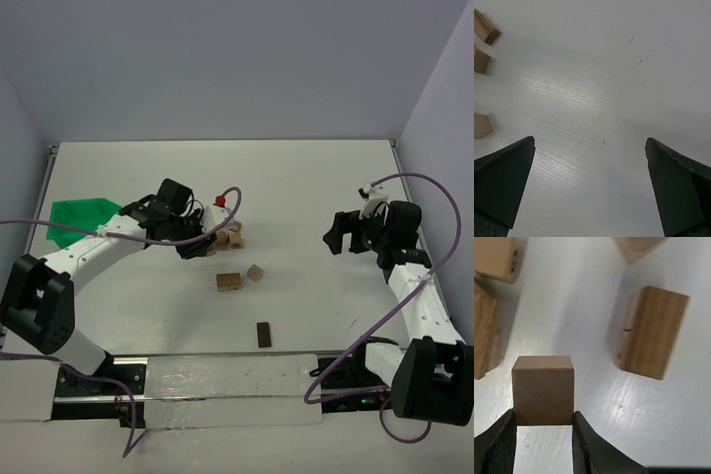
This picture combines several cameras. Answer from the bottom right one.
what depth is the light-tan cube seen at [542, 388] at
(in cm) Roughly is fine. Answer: 14 centimeters
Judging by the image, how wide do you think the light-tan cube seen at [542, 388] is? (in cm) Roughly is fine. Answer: 3 centimeters
